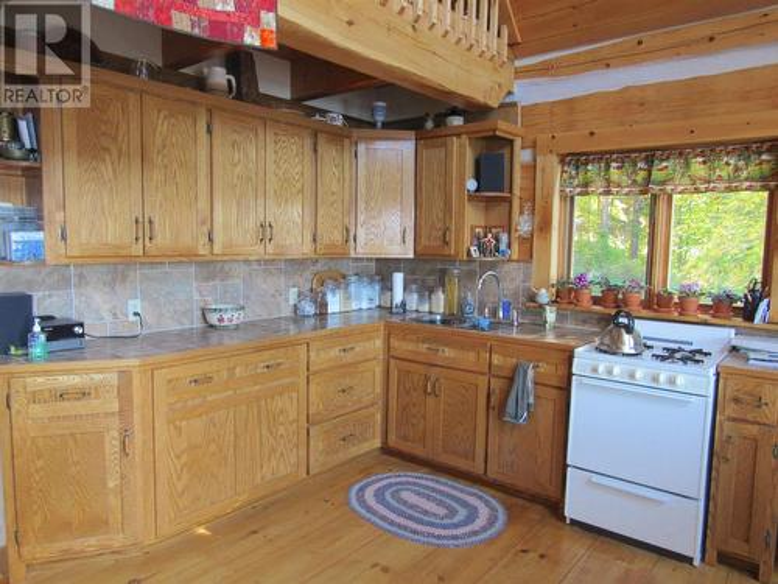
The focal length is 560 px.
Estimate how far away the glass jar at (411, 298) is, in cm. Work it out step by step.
Edge pixels: (411, 283), (411, 312)
Real span ≈ 21.3 cm
Span in the image = 312 − 283 = 29 px
Depth = focal length × real span / span in the image = 560 × 21.3 / 29 = 411.3 cm
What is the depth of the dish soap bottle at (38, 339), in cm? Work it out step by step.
Edge pixels: (37, 316), (37, 360)
Real span ≈ 19.0 cm
Span in the image = 360 − 316 = 44 px
Depth = focal length × real span / span in the image = 560 × 19.0 / 44 = 241.8 cm
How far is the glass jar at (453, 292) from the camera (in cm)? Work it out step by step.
Edge pixels: (452, 268), (452, 315)
Real span ≈ 34.0 cm
Span in the image = 315 − 268 = 47 px
Depth = focal length × real span / span in the image = 560 × 34.0 / 47 = 405.1 cm
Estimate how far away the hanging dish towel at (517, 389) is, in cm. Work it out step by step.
Edge pixels: (528, 361), (515, 423)
Real span ≈ 34.8 cm
Span in the image = √((528 − 515)² + (423 − 361)²) = 63 px
Depth = focal length × real span / span in the image = 560 × 34.8 / 63 = 309.3 cm
